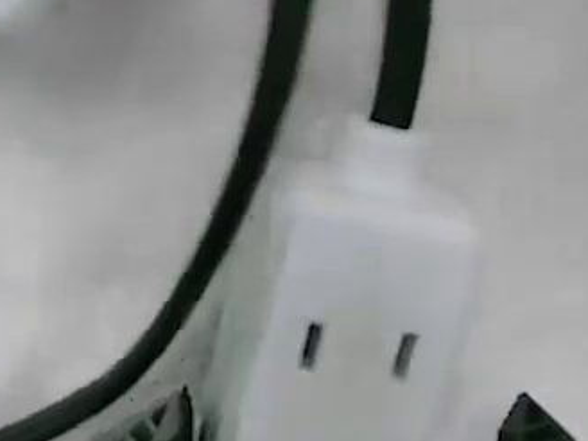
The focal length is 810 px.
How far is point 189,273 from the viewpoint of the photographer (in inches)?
4.44

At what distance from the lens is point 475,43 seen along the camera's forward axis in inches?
4.19

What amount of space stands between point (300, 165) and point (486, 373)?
51 mm

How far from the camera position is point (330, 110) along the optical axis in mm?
108

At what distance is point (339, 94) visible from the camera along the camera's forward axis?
10.7 cm

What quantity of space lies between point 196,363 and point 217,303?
0.011m

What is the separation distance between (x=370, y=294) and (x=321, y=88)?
1.11 inches

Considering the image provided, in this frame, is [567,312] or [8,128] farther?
[567,312]

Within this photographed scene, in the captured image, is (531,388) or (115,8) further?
(531,388)

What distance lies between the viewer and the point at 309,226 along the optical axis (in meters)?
0.105

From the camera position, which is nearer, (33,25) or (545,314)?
(33,25)

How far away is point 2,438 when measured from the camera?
0.395 feet

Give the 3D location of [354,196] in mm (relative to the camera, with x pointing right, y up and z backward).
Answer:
(8, 3, -107)

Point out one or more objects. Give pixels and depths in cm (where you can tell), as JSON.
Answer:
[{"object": "white outlet socket", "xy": [337, 363], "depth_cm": 11.4}, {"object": "thin black cable", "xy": [239, 185]}]

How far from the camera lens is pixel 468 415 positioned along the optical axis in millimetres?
138

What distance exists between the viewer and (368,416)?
0.118m

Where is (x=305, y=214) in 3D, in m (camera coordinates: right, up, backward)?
(0.001, 0.001, -0.105)
